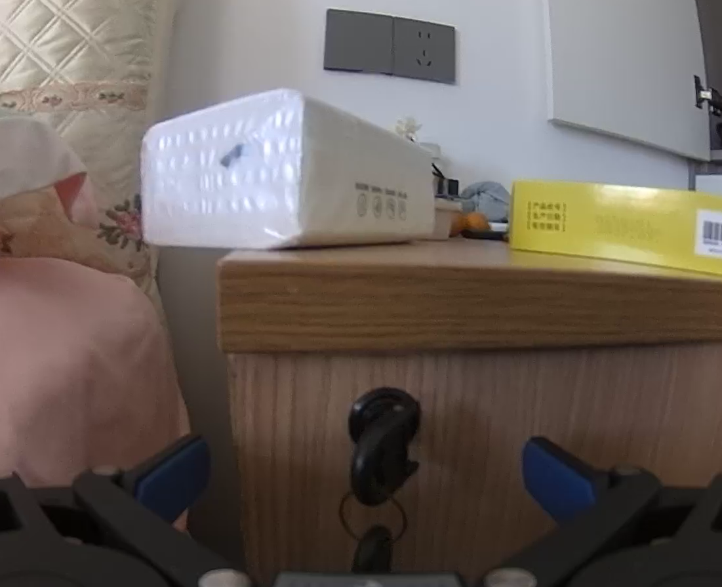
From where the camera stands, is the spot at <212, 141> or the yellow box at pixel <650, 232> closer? The spot at <212, 141>.
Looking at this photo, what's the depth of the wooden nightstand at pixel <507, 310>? Approximately 14.2cm.
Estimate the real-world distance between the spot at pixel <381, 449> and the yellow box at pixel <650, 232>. Approximately 18.4cm.
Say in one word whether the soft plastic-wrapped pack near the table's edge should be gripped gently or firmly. Gently
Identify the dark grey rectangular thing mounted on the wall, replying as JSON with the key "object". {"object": "wall outlet panel"}
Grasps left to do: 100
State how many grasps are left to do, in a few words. 100 grasps left
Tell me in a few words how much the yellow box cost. Can't tell from the photo.
